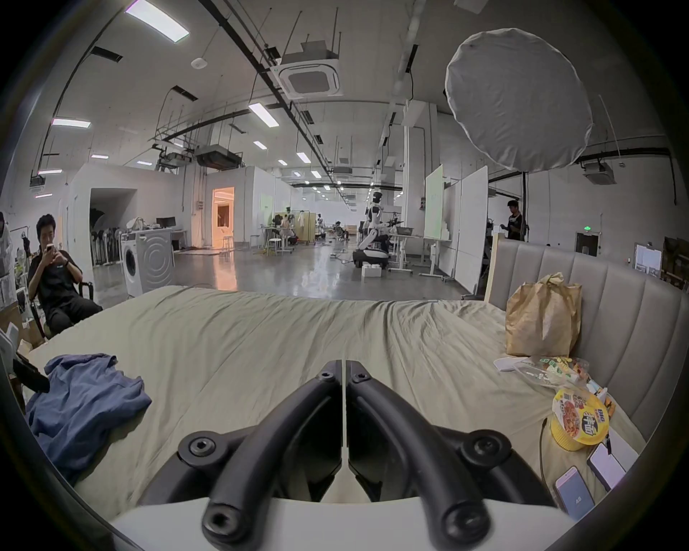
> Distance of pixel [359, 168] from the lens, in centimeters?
704.8 cm
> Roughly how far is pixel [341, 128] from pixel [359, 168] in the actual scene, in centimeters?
168.1 cm
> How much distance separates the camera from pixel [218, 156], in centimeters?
504.5 cm
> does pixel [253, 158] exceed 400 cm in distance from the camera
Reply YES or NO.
YES
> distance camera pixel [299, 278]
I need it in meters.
3.369 m
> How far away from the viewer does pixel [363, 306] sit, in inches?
35.0 in
